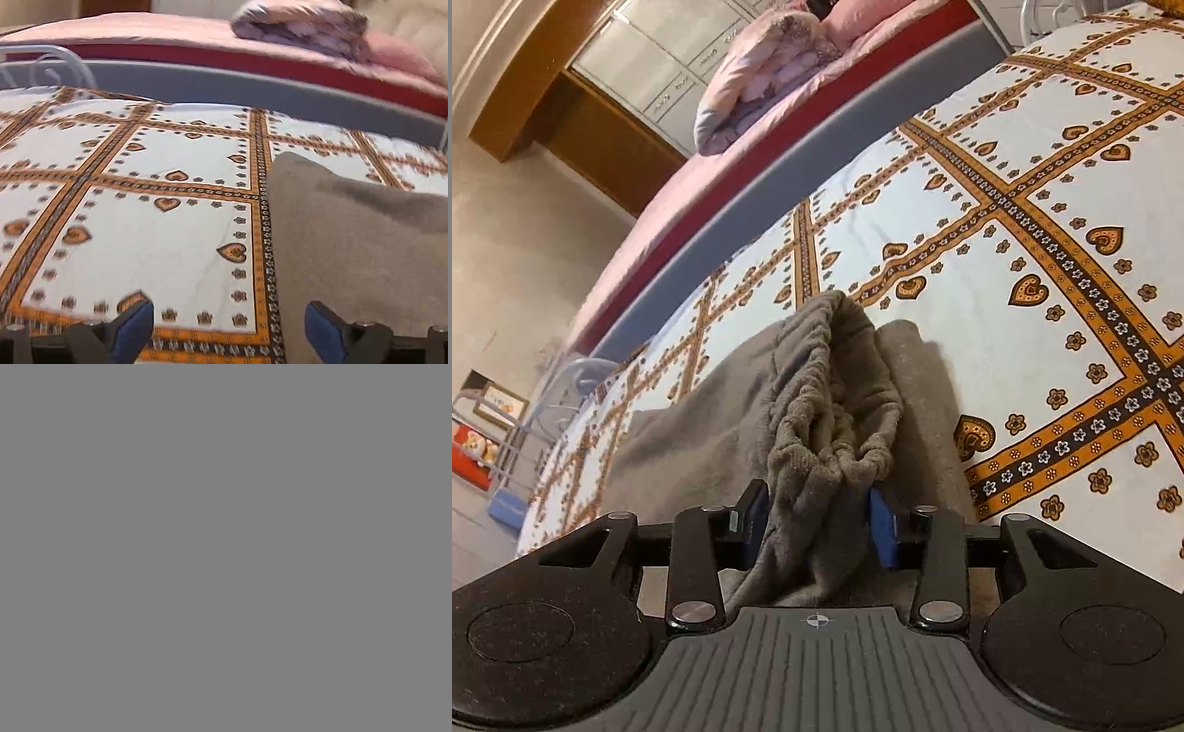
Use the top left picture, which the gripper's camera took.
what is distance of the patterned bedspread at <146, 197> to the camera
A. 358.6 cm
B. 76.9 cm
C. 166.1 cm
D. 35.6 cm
D. 35.6 cm
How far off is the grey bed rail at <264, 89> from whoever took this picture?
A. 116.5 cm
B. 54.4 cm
A. 116.5 cm
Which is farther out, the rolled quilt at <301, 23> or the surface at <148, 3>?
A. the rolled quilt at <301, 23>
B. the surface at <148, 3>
B. the surface at <148, 3>
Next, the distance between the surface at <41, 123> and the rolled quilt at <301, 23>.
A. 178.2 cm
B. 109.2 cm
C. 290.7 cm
B. 109.2 cm
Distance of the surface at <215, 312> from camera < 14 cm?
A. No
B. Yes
A. No
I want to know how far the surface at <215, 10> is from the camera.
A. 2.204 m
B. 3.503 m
B. 3.503 m
